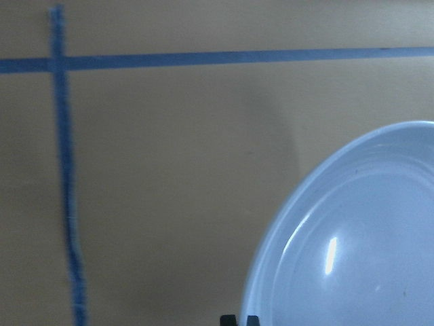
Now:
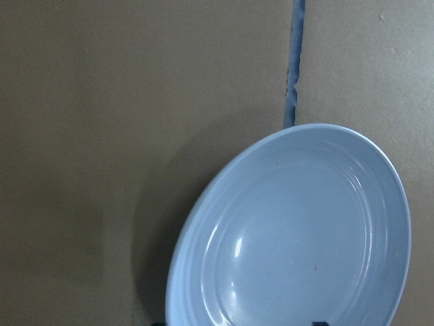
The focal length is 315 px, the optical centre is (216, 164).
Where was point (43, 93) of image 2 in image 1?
[261, 170]
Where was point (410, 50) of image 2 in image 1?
out of view
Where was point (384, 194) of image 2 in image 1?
out of view
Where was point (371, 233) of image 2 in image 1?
out of view
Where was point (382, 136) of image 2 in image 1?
out of view
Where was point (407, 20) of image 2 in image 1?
out of view
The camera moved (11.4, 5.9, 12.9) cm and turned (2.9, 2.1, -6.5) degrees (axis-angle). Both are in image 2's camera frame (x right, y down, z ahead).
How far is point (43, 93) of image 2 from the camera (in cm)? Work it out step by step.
Same point in image 1: (261, 170)
Lens distortion: small
Corrected for the turn = (261, 170) rotated by (-2.9, -2.1, 6.5) degrees = (248, 190)
Disparity in x = 248 - 43 = 205 px
Pixels from centre = 248 - 216 = 32 px
Depth = (focal length * move right - pixels from centre * move ahead) / disparity = (315 * 11.4 - 32 * 12.9) / 205 = (3591 - 412.8) / 205 = 3178.2 / 205 = 15.5 cm
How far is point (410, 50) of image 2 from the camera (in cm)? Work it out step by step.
Same point in image 1: out of view, so can't triangulate
Estimated depth: about 26.3 cm
